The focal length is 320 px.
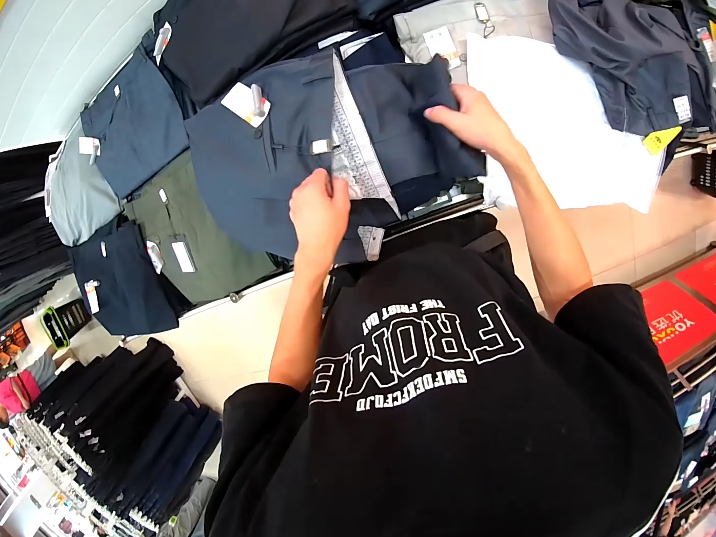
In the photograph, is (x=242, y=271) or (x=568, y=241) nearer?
(x=568, y=241)

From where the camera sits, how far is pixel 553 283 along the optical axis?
339mm

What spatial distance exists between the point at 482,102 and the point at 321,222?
252 mm

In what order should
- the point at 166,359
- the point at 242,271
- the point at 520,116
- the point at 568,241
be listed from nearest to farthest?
1. the point at 568,241
2. the point at 520,116
3. the point at 242,271
4. the point at 166,359

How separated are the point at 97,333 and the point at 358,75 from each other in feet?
9.121

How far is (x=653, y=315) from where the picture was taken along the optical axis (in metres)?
0.879

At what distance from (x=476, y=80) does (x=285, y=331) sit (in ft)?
1.602

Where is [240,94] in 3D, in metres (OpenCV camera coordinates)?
(-0.190, -0.278, 0.425)

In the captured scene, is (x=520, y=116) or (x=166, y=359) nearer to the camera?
(x=520, y=116)

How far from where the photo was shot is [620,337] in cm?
21.7

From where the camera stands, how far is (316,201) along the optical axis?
401 mm

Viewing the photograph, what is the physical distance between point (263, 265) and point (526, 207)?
19.64 inches

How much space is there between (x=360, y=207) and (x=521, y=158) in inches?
10.04

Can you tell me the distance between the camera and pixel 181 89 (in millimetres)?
506

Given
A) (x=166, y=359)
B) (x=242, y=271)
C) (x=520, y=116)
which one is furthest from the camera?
(x=166, y=359)

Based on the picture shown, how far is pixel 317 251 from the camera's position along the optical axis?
400 millimetres

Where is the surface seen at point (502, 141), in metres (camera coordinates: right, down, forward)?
(0.161, -0.144, 0.309)

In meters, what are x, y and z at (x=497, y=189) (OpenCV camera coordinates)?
(0.246, -0.140, 0.509)

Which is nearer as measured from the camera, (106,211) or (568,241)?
(568,241)

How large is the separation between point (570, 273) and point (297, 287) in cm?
34.9

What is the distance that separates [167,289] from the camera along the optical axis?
69.7 centimetres

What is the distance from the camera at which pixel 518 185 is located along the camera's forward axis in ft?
1.098

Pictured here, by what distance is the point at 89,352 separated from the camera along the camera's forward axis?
1937 millimetres
